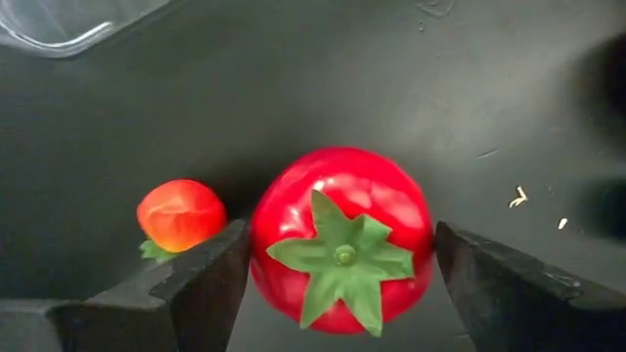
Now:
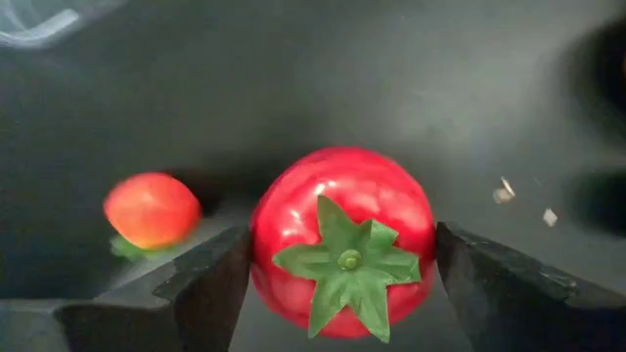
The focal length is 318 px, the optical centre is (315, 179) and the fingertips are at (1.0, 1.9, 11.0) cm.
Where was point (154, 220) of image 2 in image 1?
[180, 224]
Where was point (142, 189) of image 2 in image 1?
[171, 195]
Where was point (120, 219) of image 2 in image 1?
[150, 224]
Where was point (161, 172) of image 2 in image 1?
[189, 179]
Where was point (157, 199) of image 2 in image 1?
[184, 205]
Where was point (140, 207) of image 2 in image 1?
[169, 212]
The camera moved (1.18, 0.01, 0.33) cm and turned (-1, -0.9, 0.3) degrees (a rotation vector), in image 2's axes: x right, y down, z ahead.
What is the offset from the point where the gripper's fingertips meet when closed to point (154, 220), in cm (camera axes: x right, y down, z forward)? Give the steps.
In image 1: (180, 224)
Lens distortion: small
With the camera's turn undone = (180, 224) rotated by (1, 0.9, -0.3) degrees = (186, 219)
Shift in x = 186 − 154 = 32 px
Pixels from centre = 186 − 315 = -129 px
Depth = (focal length × move right − pixels from centre × move ahead) ÷ shift = (318 × 1.18 − (-129) × 0.33) ÷ 32 = (375.24 − (-42.57)) ÷ 32 = 417.81 ÷ 32 = 13.1 cm
Right of the camera = (x − centre x) × depth ÷ focal length = (154 − 315) × 13.1 ÷ 318 = -6.6 cm
Down from the camera = (y − centre y) × depth ÷ focal length = (220 − 179) × 13.1 ÷ 318 = 1.7 cm
Offset = (right, down, depth) − fingertips = (-6.6, 1.7, 13.1) − (1.0, 1.9, 11.0) = (-7.6, -0.2, 2.1) cm
Is that point where the fingertips would close? no
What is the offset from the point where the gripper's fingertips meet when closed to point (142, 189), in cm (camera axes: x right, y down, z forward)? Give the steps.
In image 1: (171, 195)
Lens distortion: small
With the camera's turn undone = (171, 195) rotated by (1, 0.9, -0.3) degrees = (177, 190)
Shift in x = 177 − 142 = 35 px
Pixels from centre = 177 − 315 = -138 px
Depth = (focal length × move right − pixels from centre × move ahead) ÷ shift = (318 × 1.18 − (-138) × 0.33) ÷ 35 = (375.24 − (-45.54)) ÷ 35 = 420.78 ÷ 35 = 12.0 cm
Right of the camera = (x − centre x) × depth ÷ focal length = (142 − 315) × 12.0 ÷ 318 = -6.5 cm
Down from the camera = (y − centre y) × depth ÷ focal length = (189 − 179) × 12.0 ÷ 318 = 0.4 cm
Offset = (right, down, depth) − fingertips = (-6.5, 0.4, 12.0) − (1.0, 1.9, 11.0) = (-7.5, -1.5, 1.0) cm
Is that point where the fingertips would close? no
